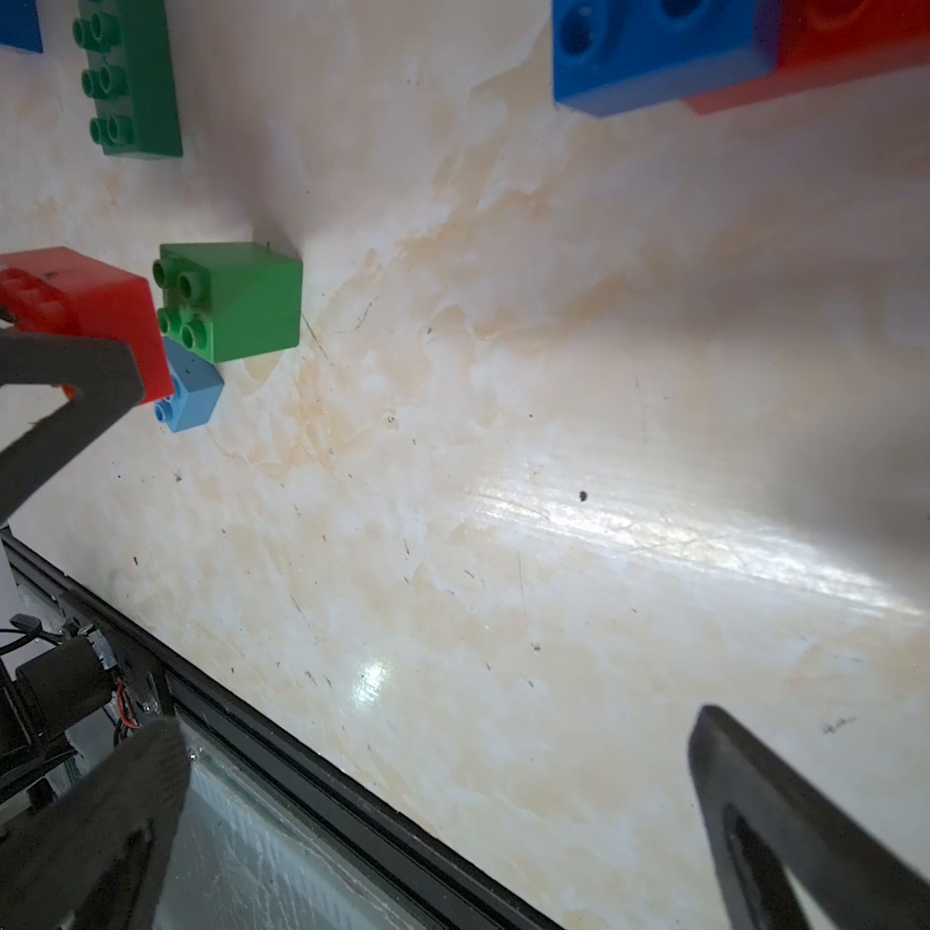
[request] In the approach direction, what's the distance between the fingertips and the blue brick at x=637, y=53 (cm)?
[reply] Around 4.0 centimetres to go.
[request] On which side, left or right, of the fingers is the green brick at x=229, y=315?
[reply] My answer: left.
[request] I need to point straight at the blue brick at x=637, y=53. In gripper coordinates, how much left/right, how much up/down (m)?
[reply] It's 0.031 metres right and 0.104 metres up.
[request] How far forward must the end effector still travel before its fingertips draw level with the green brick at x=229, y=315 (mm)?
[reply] 121 millimetres forward.
